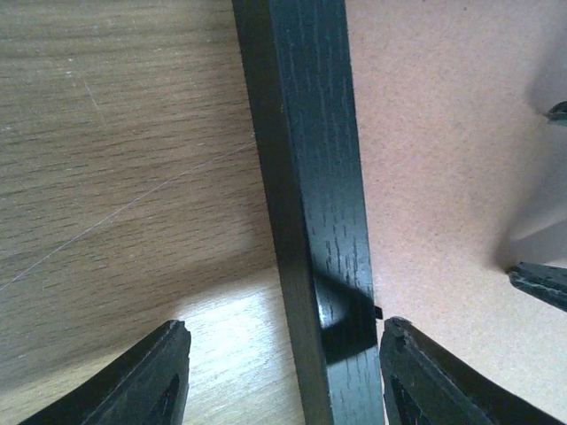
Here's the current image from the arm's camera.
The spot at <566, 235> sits 13.3cm from the camera.
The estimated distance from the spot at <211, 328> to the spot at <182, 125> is 6.1cm.
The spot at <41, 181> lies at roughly 8.3cm from the camera.
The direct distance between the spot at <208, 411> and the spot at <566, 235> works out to 14.7cm.
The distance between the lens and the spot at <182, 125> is 9.2cm.
